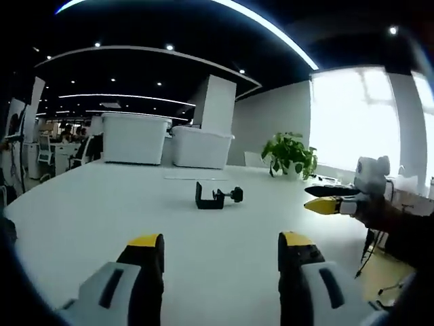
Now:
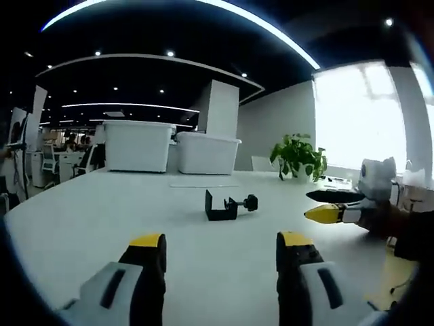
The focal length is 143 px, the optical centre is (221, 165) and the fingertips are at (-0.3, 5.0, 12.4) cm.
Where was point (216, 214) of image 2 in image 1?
[205, 204]
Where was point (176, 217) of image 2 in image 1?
[169, 208]
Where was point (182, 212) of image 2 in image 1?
[174, 204]
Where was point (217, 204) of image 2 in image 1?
[206, 195]
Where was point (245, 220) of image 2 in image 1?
[232, 210]
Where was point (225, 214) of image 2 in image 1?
[213, 204]
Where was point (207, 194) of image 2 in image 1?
[198, 185]
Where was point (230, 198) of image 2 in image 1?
[219, 190]
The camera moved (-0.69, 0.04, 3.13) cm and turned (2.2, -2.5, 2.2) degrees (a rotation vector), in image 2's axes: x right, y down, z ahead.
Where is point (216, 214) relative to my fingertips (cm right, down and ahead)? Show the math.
Match in image 1: (205, 204)
Lens distortion: small
Without the rotation = (205, 204) rotated by (-2.2, 2.5, -2.2) degrees = (213, 210)
Disparity in y = 210 − 214 = -4 px, too small to triangulate
Estimated depth ≈ 25.9 cm
Right of the camera ≈ -0.9 cm
Down from the camera ≈ 9.3 cm
Offset = (right, down, depth) − fingertips = (-0.9, 9.3, 25.9) − (-0.3, 5.0, 12.4) = (-0.6, 4.3, 13.5) cm
Would the fingertips close on that exact spot? no
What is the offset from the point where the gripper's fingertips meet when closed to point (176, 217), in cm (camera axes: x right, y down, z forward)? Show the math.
Match in image 1: (169, 208)
Lens distortion: small
Without the rotation = (169, 208) rotated by (-2.2, 2.5, -2.2) degrees = (177, 215)
Disparity in y = 215 − 217 = -2 px, too small to triangulate
Estimated depth ≈ 25.4 cm
Right of the camera ≈ -8.6 cm
Down from the camera ≈ 10.0 cm
Offset = (right, down, depth) − fingertips = (-8.6, 10.0, 25.4) − (-0.3, 5.0, 12.4) = (-8.3, 5.0, 13.0) cm
Would the fingertips close on that exact spot? no
